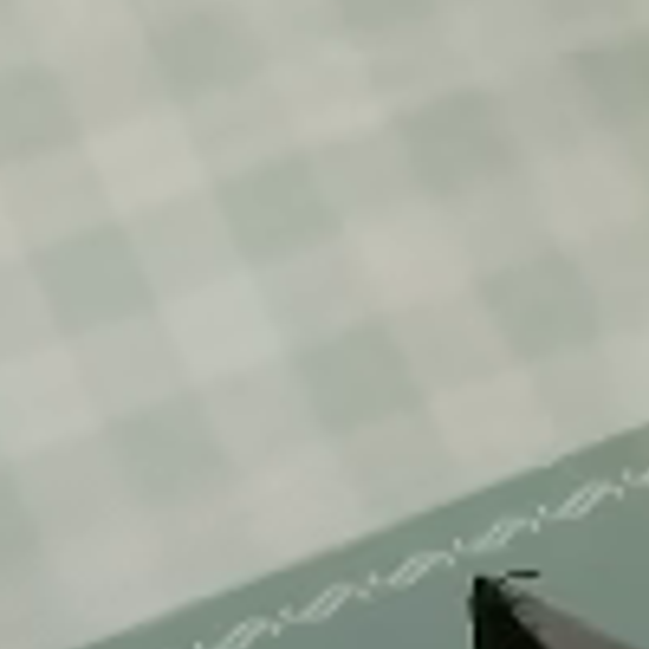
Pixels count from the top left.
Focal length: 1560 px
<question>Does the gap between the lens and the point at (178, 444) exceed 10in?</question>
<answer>Yep.</answer>
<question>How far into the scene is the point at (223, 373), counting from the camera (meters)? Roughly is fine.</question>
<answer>0.60m from the camera.</answer>
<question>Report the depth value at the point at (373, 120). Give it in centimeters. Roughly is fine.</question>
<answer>64cm, roughly.</answer>
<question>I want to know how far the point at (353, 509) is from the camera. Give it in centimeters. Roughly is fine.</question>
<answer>58cm from the camera.</answer>
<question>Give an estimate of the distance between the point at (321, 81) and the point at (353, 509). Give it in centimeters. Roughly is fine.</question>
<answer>That's roughly 18cm.</answer>
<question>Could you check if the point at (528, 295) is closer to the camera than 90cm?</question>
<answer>Yep.</answer>
